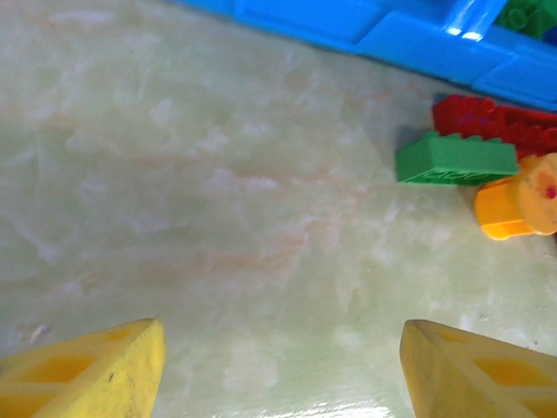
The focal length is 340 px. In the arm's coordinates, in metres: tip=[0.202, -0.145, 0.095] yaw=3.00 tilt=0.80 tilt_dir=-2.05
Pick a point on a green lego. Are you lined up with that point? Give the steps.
Green lego: at (449, 160)
Where the gripper would land, going straight down: (230, 303)
Offset right in the picture ≈ 0.113 m
Offset up in the picture ≈ 0.078 m
Picture right, in the arm's axes = (cos(yaw), sin(yaw)) = (cos(3.00), sin(3.00)) = (-0.990, 0.141)
Picture up, in the arm's axes = (-sin(yaw), cos(yaw)) = (-0.141, -0.990)
Move = offset right × picture right + offset up × picture up = 0.113 × (-0.990, 0.141) + 0.078 × (-0.141, -0.990) = (-0.123, -0.061) m
Goal = tip + move = (0.202, -0.145) + (-0.123, -0.061) = (0.079, -0.206) m
Distance to move = √((-0.123)² + (-0.061)²) = 0.137 m
Lined up (within 0.02 m)? 0.137 ≥ 0.02, so no
